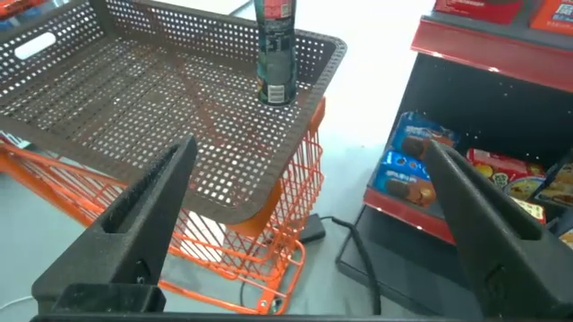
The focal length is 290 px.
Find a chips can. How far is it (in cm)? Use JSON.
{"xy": [274, 54], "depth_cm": 37.8}
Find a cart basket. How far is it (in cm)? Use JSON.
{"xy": [108, 98], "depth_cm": 46.5}
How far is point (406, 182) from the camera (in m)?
0.631
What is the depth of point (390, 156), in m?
0.633
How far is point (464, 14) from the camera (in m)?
0.378
